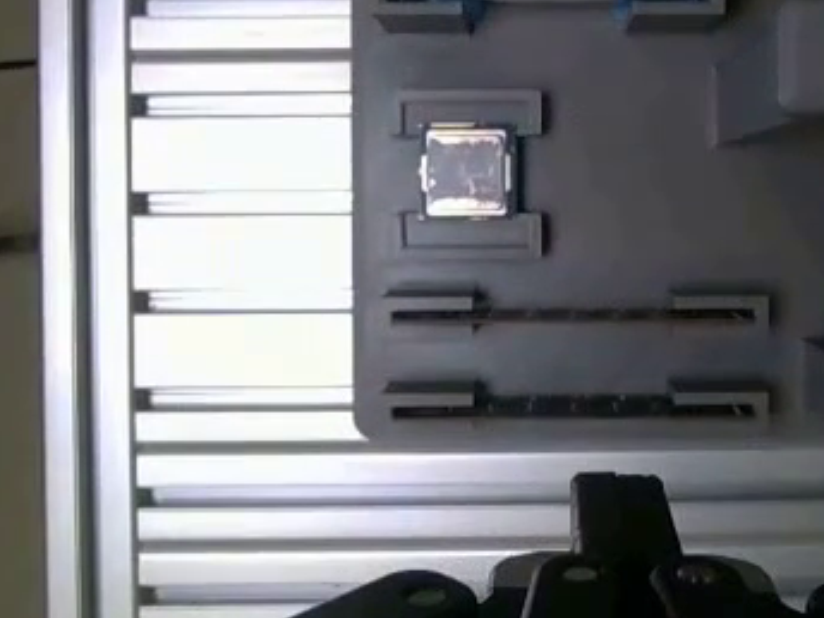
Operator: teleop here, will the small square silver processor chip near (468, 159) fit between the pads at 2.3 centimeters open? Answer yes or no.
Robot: No.
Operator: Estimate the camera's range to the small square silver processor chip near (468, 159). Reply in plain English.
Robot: The estimated depth of the small square silver processor chip near (468, 159) from the camera is 35.8 centimeters.
